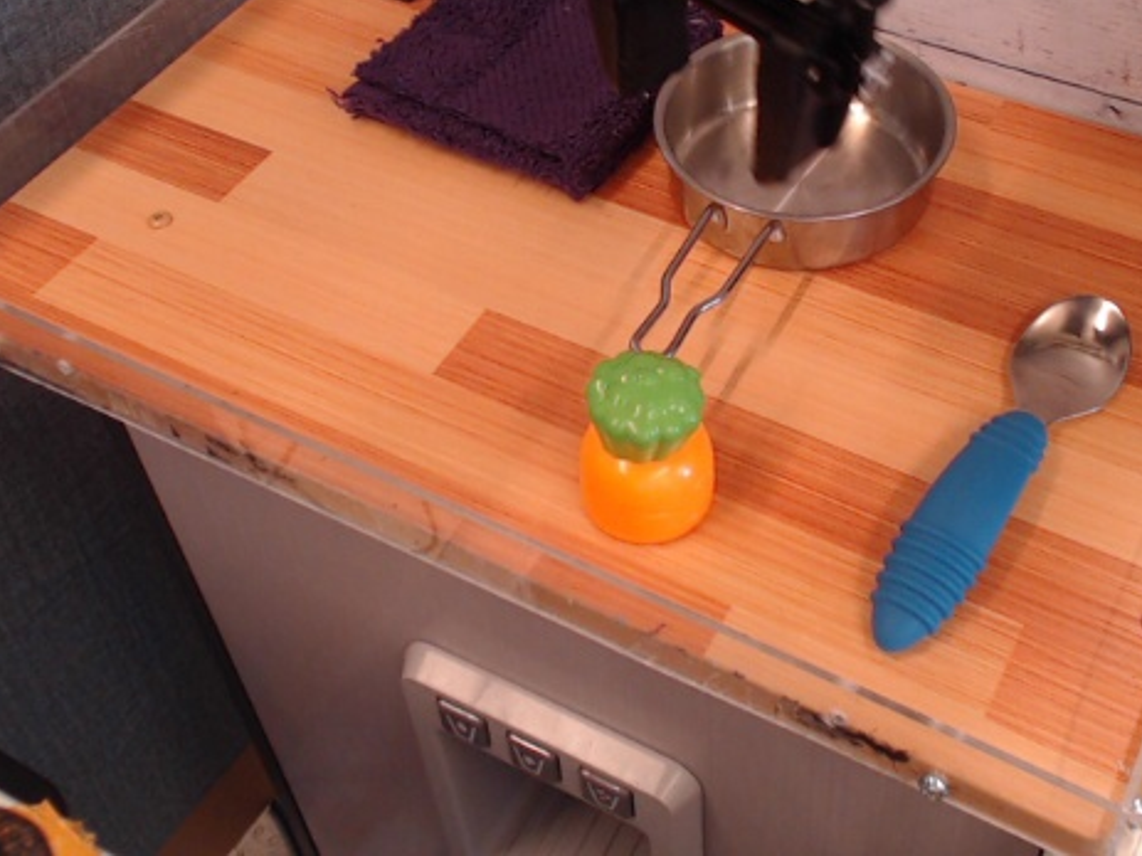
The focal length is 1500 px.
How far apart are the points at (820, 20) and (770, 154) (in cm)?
4.3
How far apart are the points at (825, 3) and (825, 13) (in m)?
0.004
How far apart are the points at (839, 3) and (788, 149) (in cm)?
4.1
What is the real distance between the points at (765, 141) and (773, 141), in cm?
0.3
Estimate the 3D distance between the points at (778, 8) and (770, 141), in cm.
3.4
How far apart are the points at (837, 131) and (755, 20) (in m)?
0.041
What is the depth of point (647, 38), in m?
0.424
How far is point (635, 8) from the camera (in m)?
0.413
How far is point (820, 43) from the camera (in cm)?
35.9
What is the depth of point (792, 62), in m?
0.361
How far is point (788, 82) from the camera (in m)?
0.366
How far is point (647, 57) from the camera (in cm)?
42.9
